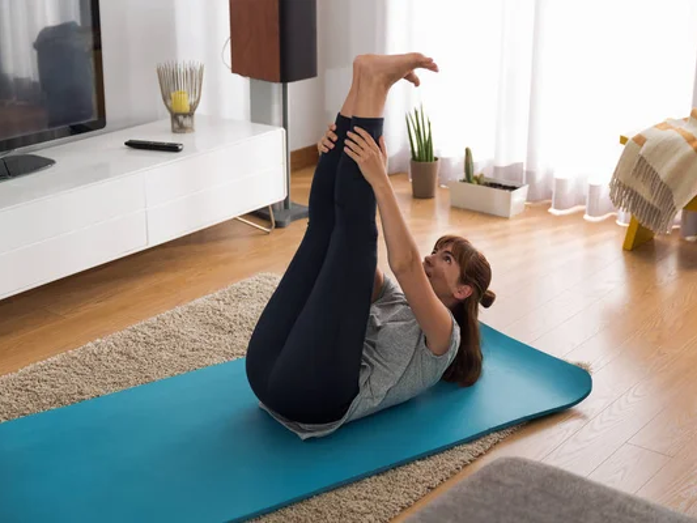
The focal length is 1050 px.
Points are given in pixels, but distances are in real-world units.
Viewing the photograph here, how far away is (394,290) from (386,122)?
7.49 feet

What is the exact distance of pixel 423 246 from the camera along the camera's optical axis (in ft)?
13.7

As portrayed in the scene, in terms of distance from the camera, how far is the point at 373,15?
4.91 meters

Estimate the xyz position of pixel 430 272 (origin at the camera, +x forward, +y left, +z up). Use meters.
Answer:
(2.67, -0.21, -0.03)

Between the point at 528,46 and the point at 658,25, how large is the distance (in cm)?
59

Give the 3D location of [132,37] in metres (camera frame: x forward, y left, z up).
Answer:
(4.21, 0.86, 0.90)

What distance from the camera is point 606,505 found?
174cm

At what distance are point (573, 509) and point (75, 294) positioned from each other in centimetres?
236

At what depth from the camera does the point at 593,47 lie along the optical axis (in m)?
4.32

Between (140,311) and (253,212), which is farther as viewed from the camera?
(253,212)

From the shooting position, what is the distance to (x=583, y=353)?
3.23m

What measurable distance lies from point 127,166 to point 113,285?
0.43 meters

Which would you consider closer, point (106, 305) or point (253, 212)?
point (106, 305)

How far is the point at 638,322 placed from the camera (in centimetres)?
345

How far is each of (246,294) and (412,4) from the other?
1835mm

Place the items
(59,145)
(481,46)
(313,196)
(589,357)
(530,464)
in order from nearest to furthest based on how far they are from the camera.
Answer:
(530,464) → (313,196) → (589,357) → (59,145) → (481,46)

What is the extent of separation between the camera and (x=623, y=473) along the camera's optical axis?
2.58 m

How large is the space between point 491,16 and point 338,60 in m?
0.85

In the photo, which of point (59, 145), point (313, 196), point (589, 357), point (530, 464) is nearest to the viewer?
point (530, 464)

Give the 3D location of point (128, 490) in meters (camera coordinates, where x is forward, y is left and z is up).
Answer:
(2.43, 0.51, -0.53)

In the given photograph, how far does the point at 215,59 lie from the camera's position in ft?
14.9

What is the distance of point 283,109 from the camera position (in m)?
4.26

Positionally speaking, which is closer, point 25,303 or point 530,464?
point 530,464
